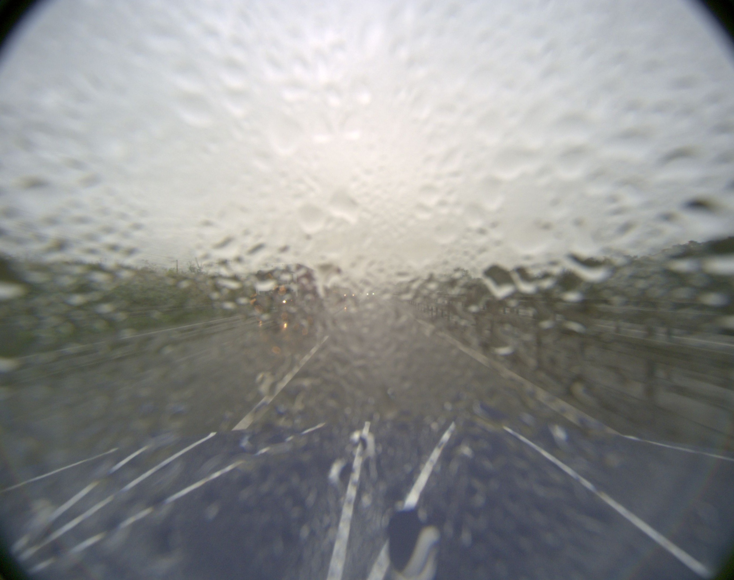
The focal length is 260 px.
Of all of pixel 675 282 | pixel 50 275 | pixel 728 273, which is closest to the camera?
pixel 50 275

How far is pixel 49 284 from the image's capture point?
529 inches

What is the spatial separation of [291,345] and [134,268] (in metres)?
23.3

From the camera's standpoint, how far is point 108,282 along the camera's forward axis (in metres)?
18.6

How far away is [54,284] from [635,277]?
5016 cm

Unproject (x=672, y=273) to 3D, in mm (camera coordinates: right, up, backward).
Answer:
(29819, 1922, -25297)

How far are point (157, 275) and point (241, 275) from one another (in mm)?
16447

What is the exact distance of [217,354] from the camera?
6.99m

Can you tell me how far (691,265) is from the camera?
24.0 m

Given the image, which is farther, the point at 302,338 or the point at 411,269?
the point at 302,338

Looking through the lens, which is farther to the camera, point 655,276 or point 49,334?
point 655,276

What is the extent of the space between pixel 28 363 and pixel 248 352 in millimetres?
5461

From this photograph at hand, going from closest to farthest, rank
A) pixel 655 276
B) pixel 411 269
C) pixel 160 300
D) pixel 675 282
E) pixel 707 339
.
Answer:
pixel 411 269 < pixel 707 339 < pixel 160 300 < pixel 675 282 < pixel 655 276

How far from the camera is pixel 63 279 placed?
16122 mm

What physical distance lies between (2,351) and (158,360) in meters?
6.95

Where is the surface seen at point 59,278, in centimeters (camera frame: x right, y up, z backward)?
(-1917, 91, -1601)

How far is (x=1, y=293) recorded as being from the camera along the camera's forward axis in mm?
11920

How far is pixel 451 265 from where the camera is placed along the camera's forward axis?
2833 millimetres

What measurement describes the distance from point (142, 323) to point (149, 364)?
10.1 metres

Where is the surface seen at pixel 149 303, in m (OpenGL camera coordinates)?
(-15.73, -0.73, -18.53)

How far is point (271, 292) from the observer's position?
19.1 metres

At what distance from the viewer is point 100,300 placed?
51.1 ft

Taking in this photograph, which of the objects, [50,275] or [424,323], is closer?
[424,323]
